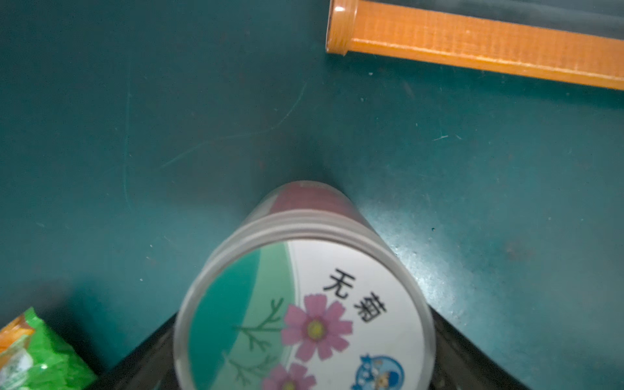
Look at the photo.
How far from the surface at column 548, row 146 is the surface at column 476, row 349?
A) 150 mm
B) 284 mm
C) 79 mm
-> A
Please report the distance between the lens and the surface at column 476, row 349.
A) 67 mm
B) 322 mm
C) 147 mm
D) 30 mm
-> A
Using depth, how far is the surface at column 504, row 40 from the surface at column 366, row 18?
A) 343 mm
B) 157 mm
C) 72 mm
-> C
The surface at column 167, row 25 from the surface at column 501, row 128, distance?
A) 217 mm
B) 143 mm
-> A
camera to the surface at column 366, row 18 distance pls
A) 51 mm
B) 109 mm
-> B
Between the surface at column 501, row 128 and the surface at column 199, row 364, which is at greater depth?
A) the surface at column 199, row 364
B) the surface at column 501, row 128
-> B
